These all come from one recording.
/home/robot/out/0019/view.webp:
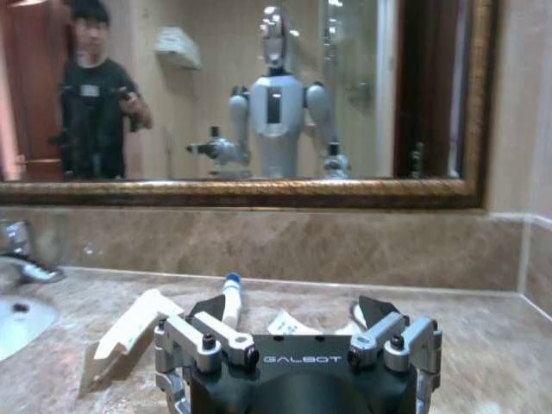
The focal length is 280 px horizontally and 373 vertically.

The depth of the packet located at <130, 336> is 399 mm.
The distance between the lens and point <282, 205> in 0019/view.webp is 630 mm.
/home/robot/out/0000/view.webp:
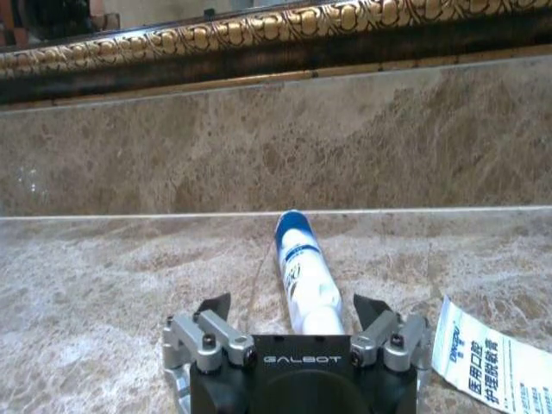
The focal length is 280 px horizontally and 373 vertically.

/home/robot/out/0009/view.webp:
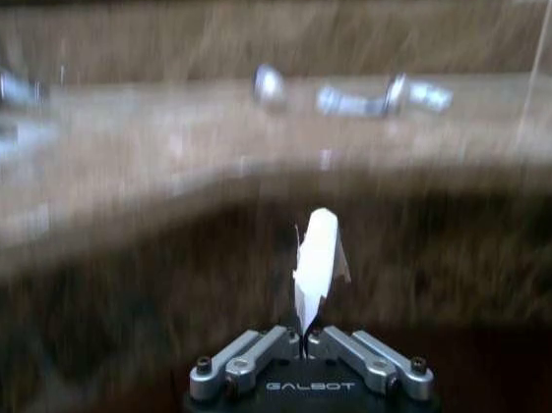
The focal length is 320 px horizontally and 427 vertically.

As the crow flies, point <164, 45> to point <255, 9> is 202 mm.
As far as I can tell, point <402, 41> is 667 mm from the camera.
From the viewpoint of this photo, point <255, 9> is 661 mm away.
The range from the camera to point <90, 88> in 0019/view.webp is 1569 mm.
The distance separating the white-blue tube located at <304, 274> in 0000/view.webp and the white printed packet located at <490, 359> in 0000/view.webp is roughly 128 mm.
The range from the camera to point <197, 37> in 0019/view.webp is 2902 mm.
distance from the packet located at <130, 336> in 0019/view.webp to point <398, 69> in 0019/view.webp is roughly 1625 mm
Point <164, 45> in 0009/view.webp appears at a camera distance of 693 mm.
